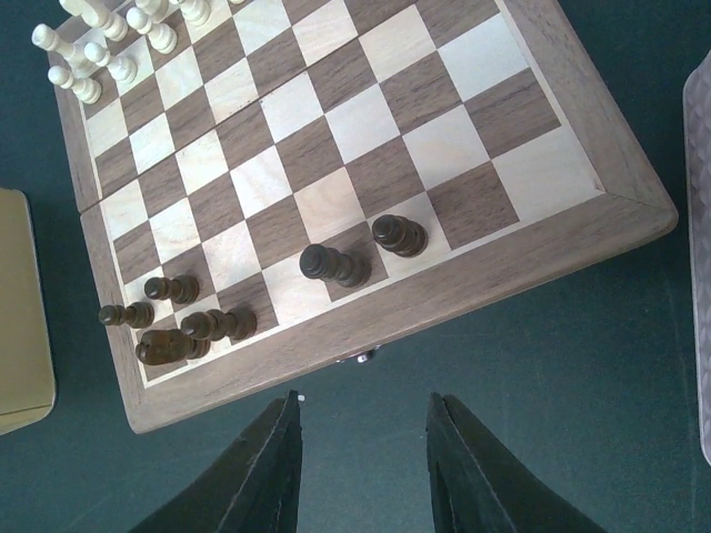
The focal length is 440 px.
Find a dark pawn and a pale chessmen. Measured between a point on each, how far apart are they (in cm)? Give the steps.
Dark pawn: at (401, 235), depth ≈ 16.3 cm
Pale chessmen: at (87, 89), depth ≈ 27.5 cm
Gap in the image plane ≈ 21.3 cm
Depth gap = 27.5 − 16.3 = 11.2 cm
Straight-line distance = √(gap in the image plane² + depth gap²) = √(21.3² + 11.2²) = 24.1 cm
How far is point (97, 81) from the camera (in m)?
0.280
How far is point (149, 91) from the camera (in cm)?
26.5
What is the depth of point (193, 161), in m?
0.246
